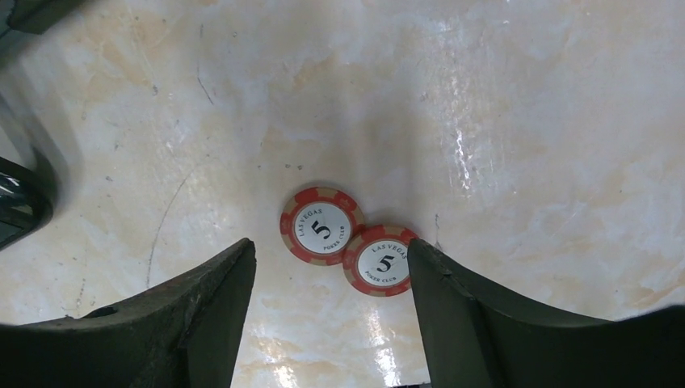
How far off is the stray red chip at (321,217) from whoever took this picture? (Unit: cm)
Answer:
approximately 16.2 cm
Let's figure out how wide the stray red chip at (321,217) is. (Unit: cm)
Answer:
approximately 3.4 cm
